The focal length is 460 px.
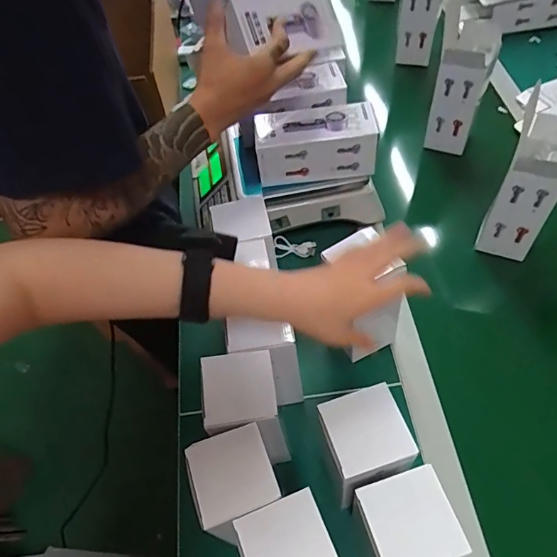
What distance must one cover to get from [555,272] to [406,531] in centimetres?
51.5

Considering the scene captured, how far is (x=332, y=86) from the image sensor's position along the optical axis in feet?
2.244

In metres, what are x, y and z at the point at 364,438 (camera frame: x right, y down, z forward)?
(0.078, 0.145, 0.409)

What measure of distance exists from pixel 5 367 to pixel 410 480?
1498 mm

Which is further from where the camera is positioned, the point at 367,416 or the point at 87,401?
the point at 87,401

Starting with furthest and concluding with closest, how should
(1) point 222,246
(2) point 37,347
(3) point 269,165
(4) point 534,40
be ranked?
(2) point 37,347 > (4) point 534,40 > (3) point 269,165 > (1) point 222,246

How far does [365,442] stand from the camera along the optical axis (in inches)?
16.00

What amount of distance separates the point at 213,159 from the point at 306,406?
0.445 meters

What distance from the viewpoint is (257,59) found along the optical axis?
20.15 inches

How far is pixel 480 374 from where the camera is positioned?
0.750m

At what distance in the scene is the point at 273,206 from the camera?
0.677m

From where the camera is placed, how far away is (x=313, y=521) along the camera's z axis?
0.366 m

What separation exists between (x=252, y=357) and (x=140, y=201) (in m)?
0.200

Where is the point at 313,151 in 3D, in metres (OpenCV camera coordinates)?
(0.048, -0.170, 0.629)

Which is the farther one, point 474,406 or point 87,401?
point 87,401

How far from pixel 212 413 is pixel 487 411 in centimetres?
51.4

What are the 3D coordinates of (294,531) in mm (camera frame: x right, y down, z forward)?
(13, 207, 364)

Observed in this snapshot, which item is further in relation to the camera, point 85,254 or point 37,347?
point 37,347

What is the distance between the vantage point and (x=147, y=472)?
1101 millimetres

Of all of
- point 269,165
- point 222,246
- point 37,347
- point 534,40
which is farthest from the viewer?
point 37,347

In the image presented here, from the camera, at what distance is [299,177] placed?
2.156ft

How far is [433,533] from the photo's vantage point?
1.170 ft

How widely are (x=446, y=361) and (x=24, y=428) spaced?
1390 mm
